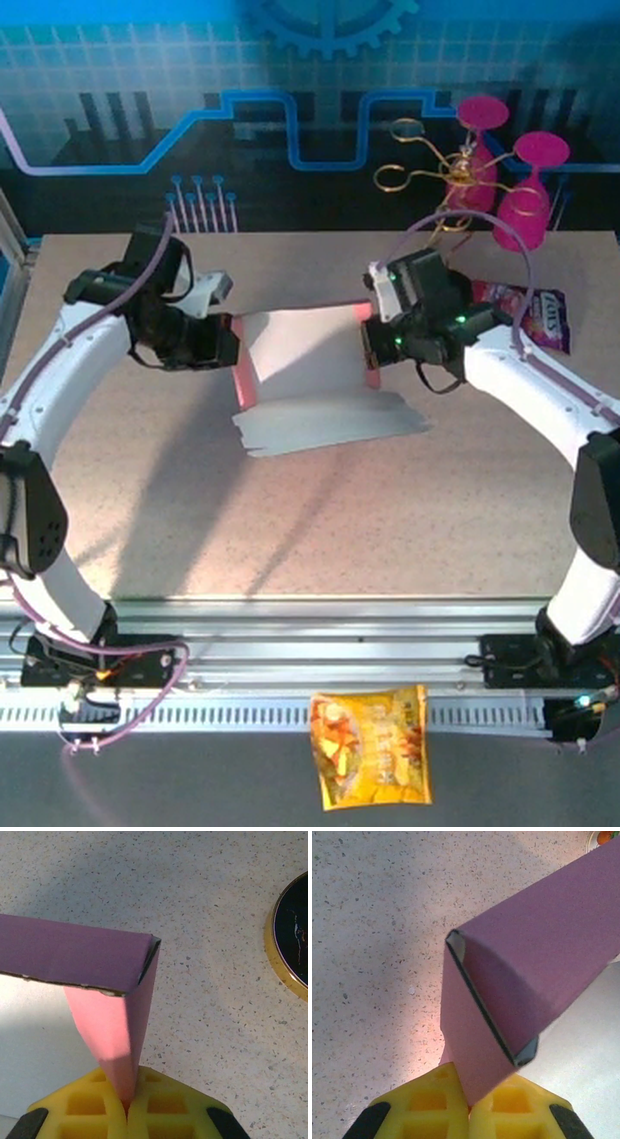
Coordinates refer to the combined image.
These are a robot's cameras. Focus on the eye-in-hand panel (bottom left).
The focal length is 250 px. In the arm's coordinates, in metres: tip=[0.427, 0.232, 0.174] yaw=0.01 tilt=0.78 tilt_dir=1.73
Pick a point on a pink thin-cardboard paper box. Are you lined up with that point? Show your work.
Pink thin-cardboard paper box: pixel (38, 950)
Spot straight below the gripper: (151, 1072)
Gap right in the picture ≈ -0.012 m
Gap up in the picture ≈ 0.030 m
Picture right, in the arm's axes = (cos(yaw), sin(yaw)) = (cos(0.01), sin(0.01)) = (1.000, 0.010)
Picture up, in the arm's axes = (-sin(yaw), cos(yaw)) = (-0.010, 1.000)
Move = gap right · picture right + gap up · picture up = -0.012 · (1.000, 0.010) + 0.030 · (-0.010, 1.000) = (-0.012, 0.030) m
Target = tip + move = (0.427, 0.232) + (-0.012, 0.030) = (0.415, 0.262) m
Distance to move = √((-0.012)² + 0.030²) = 0.032 m
Lined up (within 0.02 m)? 0.032 ≥ 0.02, so no
